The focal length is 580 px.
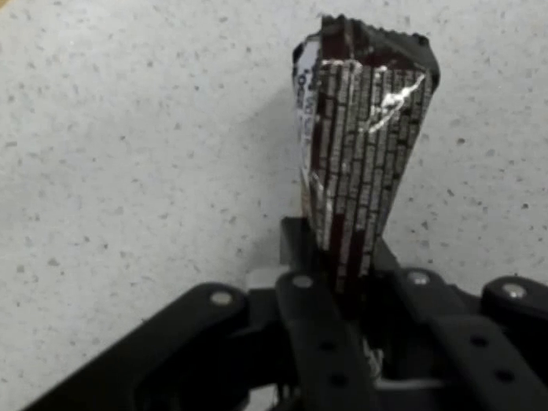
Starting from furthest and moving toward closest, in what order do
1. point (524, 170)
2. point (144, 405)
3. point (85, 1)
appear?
1. point (524, 170)
2. point (85, 1)
3. point (144, 405)

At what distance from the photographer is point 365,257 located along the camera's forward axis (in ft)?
0.46

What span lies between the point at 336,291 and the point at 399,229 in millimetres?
70

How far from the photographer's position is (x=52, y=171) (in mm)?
190

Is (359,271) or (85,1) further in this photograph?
(85,1)

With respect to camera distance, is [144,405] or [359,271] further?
[359,271]

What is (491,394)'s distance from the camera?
0.295ft

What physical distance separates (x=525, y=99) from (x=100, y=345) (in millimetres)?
170

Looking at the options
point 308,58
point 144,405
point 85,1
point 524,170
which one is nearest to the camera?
point 144,405

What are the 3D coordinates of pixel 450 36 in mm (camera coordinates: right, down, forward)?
(56, -54, 190)

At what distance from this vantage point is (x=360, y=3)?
185 mm

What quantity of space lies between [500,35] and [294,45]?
0.07 m

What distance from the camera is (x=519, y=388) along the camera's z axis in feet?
0.30

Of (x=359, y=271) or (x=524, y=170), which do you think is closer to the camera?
(x=359, y=271)

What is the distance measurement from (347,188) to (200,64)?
79 mm

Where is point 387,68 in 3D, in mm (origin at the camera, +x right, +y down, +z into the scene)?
(24, -29, 124)

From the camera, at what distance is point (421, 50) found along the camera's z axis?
0.432ft

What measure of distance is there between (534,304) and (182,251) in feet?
0.38

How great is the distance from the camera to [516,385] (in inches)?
3.65

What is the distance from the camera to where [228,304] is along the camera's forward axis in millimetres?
119

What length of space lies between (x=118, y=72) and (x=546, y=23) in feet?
0.45

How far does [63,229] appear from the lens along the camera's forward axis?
0.20 meters

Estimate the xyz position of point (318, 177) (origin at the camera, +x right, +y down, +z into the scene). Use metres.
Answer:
(0.010, -0.006, 0.134)
